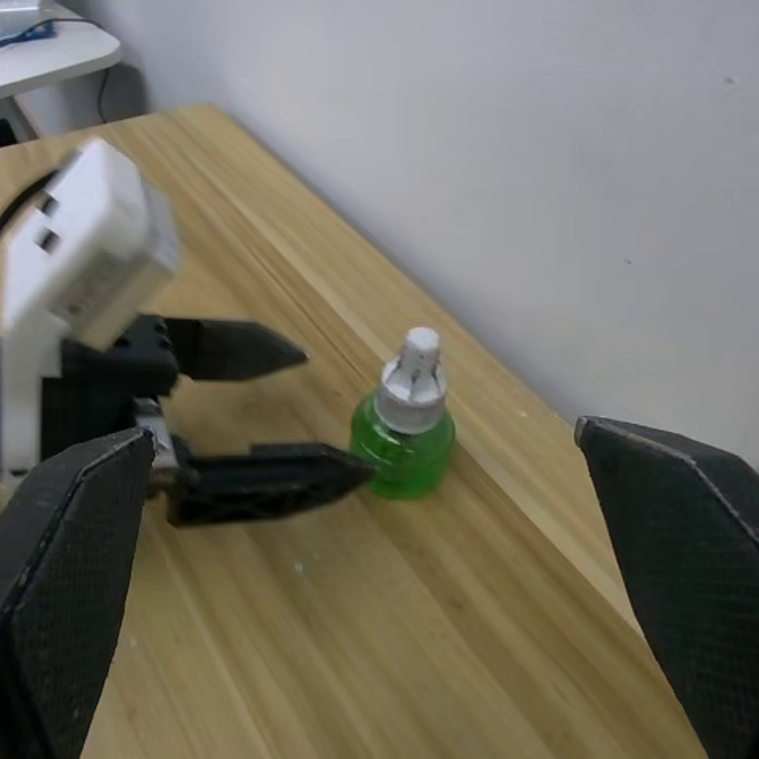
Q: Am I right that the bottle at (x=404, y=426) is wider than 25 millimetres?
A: yes
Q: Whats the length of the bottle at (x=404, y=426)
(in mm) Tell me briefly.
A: The actual length of the bottle at (x=404, y=426) is close to 57 millimetres.
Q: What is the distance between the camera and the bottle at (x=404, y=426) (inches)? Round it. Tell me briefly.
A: Measured from the camera, the bottle at (x=404, y=426) is 10 inches away.
